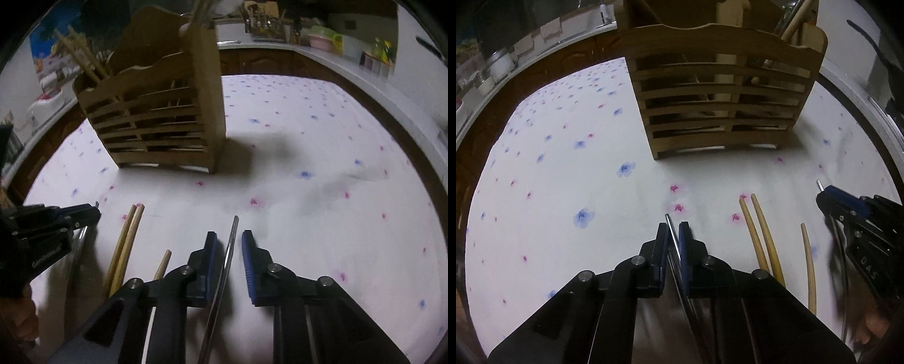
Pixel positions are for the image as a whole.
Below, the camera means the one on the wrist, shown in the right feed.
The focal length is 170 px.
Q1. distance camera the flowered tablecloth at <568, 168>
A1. 16.3 cm.

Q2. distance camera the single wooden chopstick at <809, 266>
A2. 9.8 cm.

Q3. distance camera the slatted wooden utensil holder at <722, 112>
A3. 12.2 cm.

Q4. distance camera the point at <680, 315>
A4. 9.3 cm.

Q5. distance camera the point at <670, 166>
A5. 15.6 cm.

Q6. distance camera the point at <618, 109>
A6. 20.9 cm.

